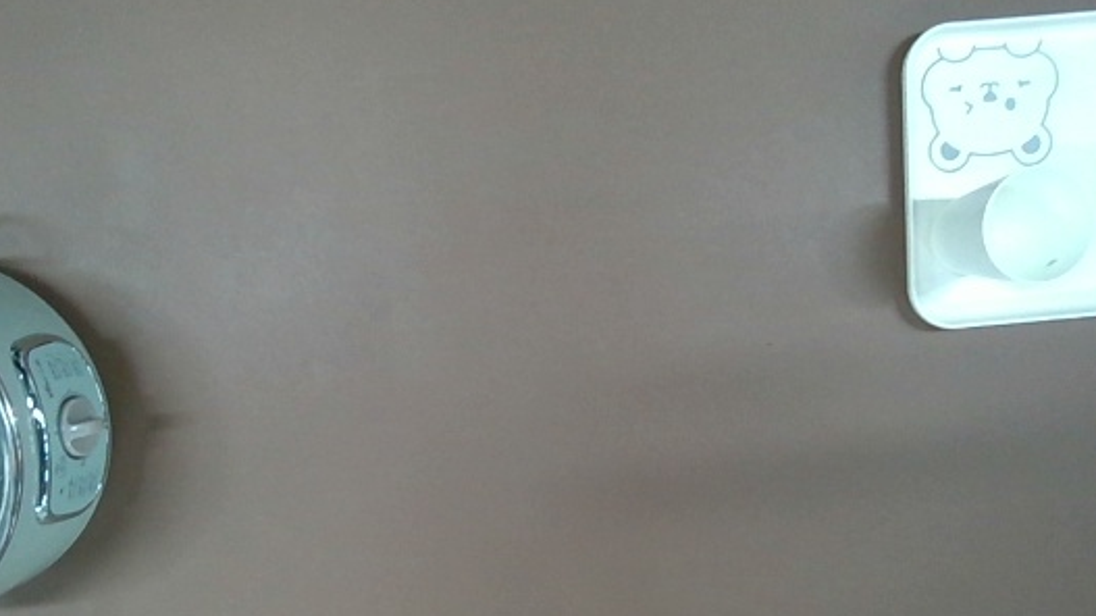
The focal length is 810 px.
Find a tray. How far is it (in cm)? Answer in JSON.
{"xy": [1028, 111], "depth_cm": 59.6}
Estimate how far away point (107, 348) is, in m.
0.60
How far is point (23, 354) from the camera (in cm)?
49.5
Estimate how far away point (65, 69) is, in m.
0.57
